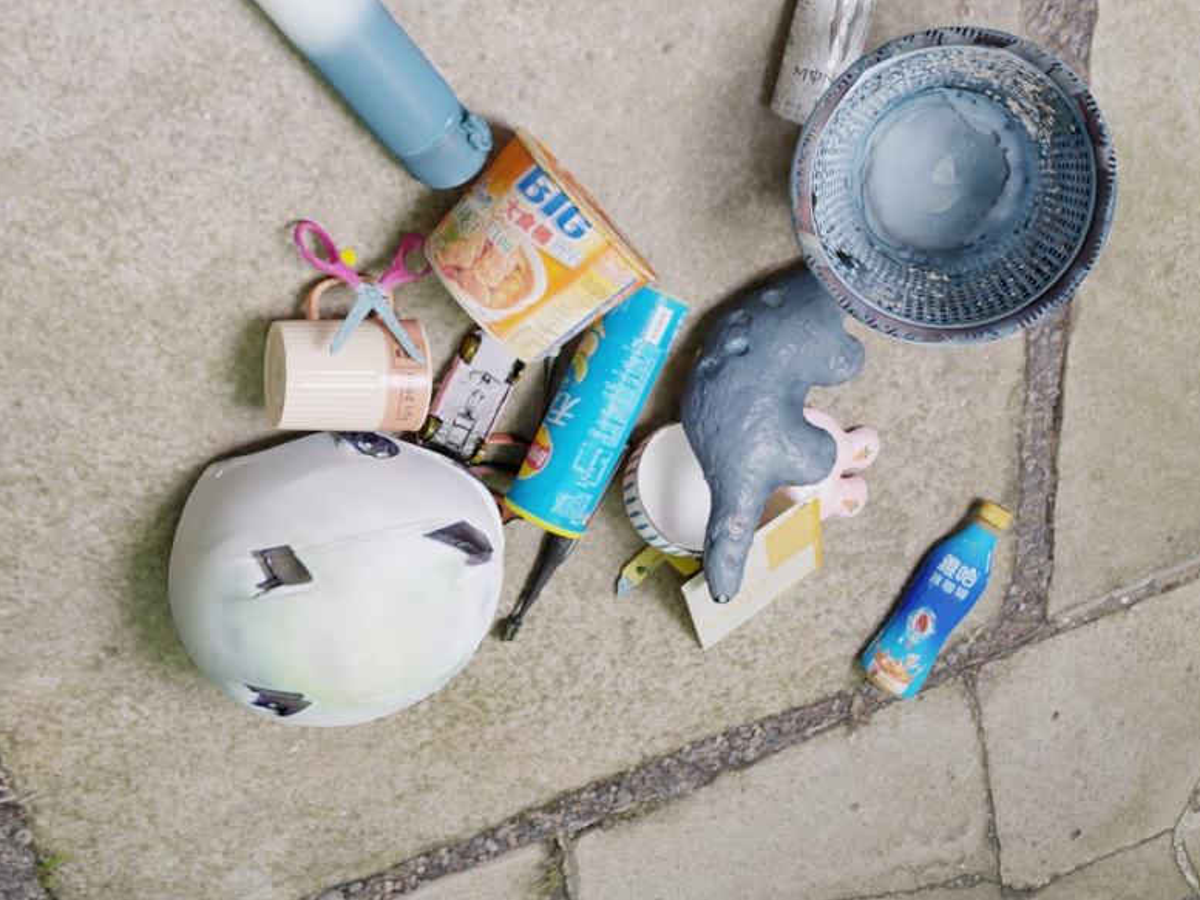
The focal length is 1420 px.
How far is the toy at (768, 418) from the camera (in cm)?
117.9
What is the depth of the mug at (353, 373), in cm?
103.8
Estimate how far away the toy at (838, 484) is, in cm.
129.5
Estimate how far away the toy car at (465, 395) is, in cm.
111.9
